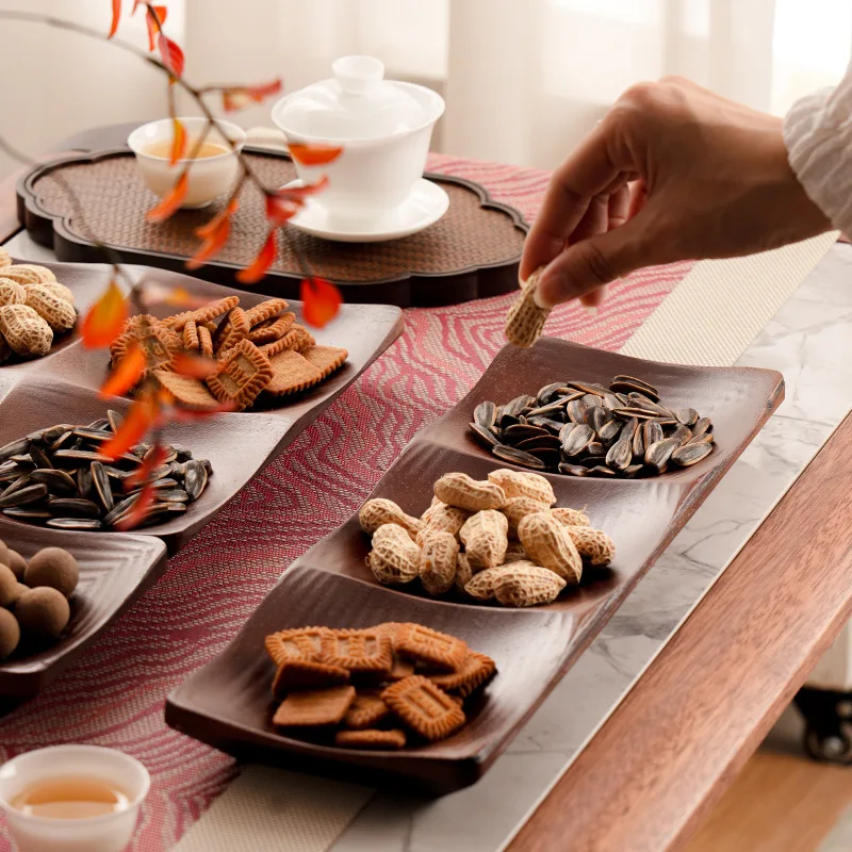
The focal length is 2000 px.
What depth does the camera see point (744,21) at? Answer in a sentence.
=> Seen from the camera, point (744,21) lies at a depth of 1.574 metres.
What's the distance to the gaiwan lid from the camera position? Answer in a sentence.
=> Looking through the camera, the gaiwan lid is about 1.154 metres away.
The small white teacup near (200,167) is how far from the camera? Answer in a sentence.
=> The depth of the small white teacup near (200,167) is 1.194 metres.
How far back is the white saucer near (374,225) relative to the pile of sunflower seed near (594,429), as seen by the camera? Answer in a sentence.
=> Compared with the pile of sunflower seed near (594,429), the white saucer near (374,225) is farther from the lens by 0.212 metres.
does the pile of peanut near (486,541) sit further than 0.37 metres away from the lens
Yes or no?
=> Yes.
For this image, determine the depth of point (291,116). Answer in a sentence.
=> In this image, the depth of point (291,116) is roughly 1.159 metres.
